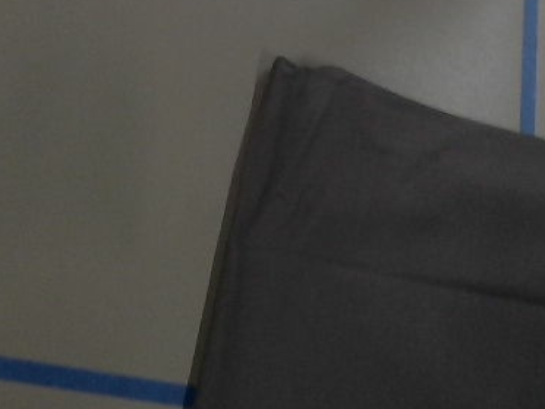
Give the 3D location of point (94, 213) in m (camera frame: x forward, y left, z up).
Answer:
(0.331, 0.086, -0.004)

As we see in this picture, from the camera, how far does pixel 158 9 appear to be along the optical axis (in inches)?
14.41

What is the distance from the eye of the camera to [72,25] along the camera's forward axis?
35.2cm

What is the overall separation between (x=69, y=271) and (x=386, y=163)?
173 mm

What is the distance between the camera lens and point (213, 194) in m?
0.35

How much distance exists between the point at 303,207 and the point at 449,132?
0.10 metres

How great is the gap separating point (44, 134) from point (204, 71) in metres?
0.09

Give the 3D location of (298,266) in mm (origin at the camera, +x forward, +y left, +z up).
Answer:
(346, -13, -31)

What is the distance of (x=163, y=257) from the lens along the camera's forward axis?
333 millimetres

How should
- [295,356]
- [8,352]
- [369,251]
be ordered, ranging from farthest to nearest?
[369,251]
[295,356]
[8,352]

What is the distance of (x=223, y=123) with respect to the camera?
0.36 meters

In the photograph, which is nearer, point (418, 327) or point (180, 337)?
point (180, 337)

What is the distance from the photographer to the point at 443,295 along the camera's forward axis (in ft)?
1.18

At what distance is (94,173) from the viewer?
1.102 feet

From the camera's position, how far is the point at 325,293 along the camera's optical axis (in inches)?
13.60

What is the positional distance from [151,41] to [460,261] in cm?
20.3

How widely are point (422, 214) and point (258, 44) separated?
130 mm

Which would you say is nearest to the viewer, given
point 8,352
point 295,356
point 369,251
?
point 8,352

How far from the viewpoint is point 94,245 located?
32.8 centimetres

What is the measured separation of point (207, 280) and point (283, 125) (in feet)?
0.30

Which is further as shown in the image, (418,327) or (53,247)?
(418,327)

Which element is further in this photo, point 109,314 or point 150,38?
point 150,38

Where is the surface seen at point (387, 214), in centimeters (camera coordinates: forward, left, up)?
(36.4, -6.1, -0.5)
